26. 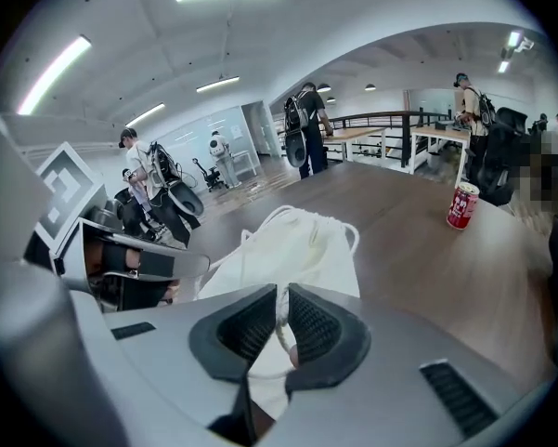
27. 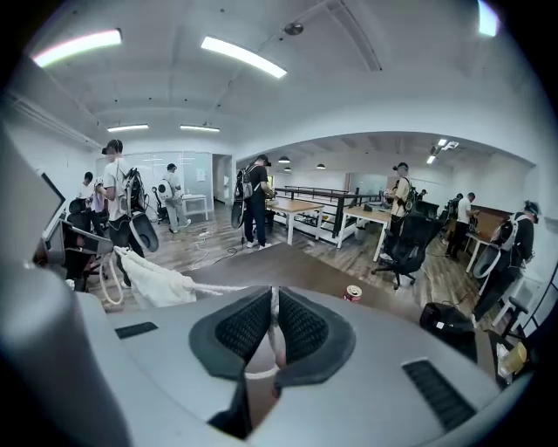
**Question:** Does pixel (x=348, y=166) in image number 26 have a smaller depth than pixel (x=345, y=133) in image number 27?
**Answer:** Yes

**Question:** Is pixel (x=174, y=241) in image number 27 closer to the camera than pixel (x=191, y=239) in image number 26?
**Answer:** No

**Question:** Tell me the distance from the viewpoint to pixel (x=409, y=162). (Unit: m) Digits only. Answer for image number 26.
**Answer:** 1.70

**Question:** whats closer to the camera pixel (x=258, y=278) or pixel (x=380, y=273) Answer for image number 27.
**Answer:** pixel (x=258, y=278)

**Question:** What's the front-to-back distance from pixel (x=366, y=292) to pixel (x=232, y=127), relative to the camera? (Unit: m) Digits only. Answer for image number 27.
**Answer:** 4.04

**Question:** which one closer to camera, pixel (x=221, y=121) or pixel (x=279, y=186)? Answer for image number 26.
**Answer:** pixel (x=279, y=186)

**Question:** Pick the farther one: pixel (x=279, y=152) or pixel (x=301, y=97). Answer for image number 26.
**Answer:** pixel (x=279, y=152)

